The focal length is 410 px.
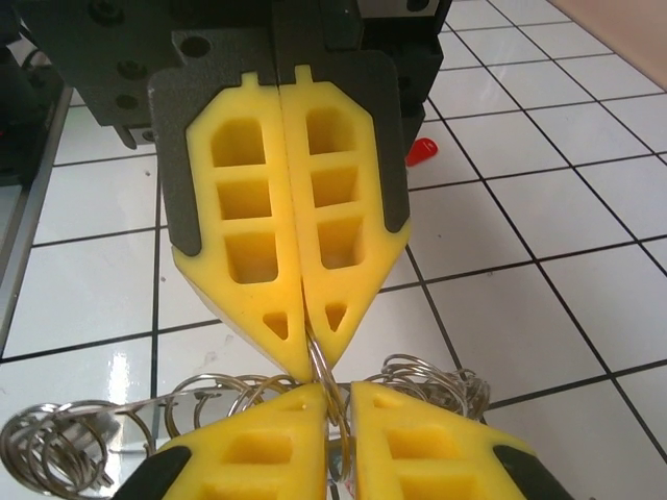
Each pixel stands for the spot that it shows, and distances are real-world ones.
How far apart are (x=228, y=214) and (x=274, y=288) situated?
0.020m

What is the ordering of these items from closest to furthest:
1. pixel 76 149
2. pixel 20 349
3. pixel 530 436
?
pixel 530 436, pixel 20 349, pixel 76 149

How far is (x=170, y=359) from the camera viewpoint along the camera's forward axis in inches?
10.85

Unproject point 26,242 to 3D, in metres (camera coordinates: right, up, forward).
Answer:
(-0.250, 0.010, 0.332)

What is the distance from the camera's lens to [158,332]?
11.32 inches

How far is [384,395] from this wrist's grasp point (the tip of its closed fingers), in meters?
0.015

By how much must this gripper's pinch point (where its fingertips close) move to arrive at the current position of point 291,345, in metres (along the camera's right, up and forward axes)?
(-0.011, 0.015, -0.006)

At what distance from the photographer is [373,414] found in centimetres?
7.4

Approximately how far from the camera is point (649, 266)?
33.8 centimetres

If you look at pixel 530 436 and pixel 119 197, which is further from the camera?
pixel 119 197

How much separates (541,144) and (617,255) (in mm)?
150

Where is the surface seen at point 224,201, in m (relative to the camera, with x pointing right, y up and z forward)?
(-0.023, 0.011, 0.088)

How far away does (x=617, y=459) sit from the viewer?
247 millimetres

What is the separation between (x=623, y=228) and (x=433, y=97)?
0.805 ft

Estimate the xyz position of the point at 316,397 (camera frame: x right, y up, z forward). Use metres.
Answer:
(-0.003, -0.028, 0.081)

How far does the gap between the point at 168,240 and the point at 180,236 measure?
0.276 metres

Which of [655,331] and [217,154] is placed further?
[655,331]

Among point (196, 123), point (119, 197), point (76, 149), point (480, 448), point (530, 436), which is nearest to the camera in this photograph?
point (480, 448)

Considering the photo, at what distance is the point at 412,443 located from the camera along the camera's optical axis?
7.2cm

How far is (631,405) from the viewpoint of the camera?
0.267 m

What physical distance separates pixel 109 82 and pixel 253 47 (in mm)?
41

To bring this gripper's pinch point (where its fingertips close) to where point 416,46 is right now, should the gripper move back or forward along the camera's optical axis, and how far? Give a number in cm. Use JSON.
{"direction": "forward", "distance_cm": 2.8}

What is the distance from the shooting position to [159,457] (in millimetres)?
62

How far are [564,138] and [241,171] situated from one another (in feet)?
1.507

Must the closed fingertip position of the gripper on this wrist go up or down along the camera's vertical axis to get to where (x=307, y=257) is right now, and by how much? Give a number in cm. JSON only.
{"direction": "up", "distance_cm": 3.4}

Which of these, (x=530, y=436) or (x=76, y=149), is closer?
(x=530, y=436)

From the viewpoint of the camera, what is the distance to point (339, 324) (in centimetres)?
9.3
